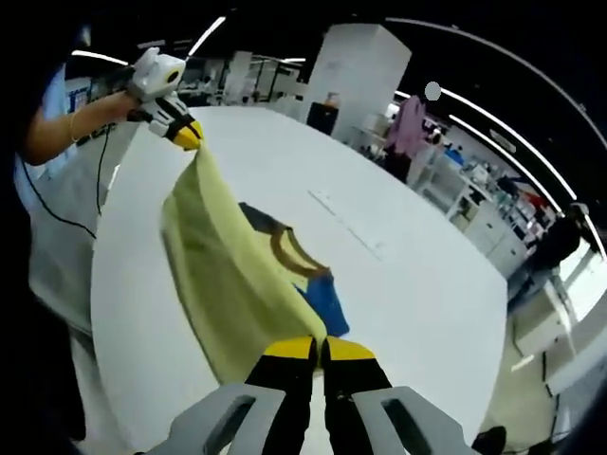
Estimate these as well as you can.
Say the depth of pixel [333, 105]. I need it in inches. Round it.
93 inches
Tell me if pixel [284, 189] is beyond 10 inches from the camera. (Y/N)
Y
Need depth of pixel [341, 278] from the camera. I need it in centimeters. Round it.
36 centimeters
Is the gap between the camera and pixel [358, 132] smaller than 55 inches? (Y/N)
N
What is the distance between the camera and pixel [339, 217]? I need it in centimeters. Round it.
50 centimeters
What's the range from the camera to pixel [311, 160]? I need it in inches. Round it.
29 inches
